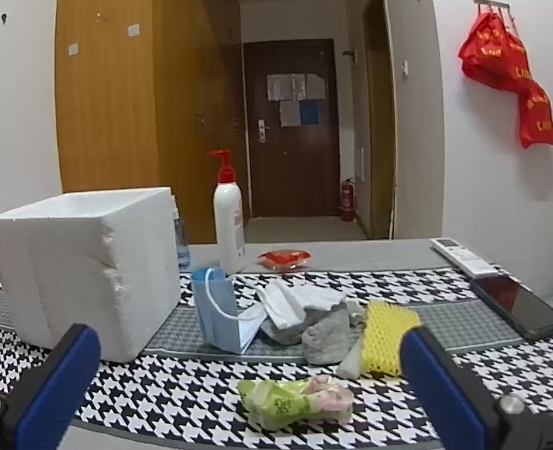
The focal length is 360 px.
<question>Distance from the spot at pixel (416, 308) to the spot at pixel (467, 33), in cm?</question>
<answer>Looks like 136.7 centimetres.</answer>
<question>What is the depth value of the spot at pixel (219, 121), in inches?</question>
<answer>Approximately 107.6 inches.</answer>
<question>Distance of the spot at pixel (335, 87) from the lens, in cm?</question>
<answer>Looks like 378.6 centimetres.</answer>
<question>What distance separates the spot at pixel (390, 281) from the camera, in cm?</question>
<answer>About 52.4 centimetres.</answer>
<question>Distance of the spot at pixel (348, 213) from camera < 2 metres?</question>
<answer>No</answer>
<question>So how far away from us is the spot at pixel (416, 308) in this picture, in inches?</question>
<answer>About 17.1 inches.</answer>
